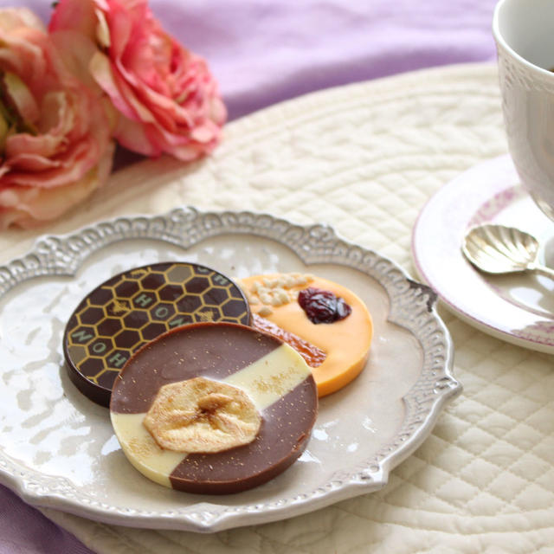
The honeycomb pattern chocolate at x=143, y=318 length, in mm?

53 millimeters

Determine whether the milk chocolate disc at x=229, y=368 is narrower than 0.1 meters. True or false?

True

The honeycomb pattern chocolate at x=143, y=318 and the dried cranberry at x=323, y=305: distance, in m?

0.053 meters

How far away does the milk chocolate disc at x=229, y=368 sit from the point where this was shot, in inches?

13.0 inches

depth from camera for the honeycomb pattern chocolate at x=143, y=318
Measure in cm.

35.7 centimeters

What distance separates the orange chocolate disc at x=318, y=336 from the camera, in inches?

13.8 inches

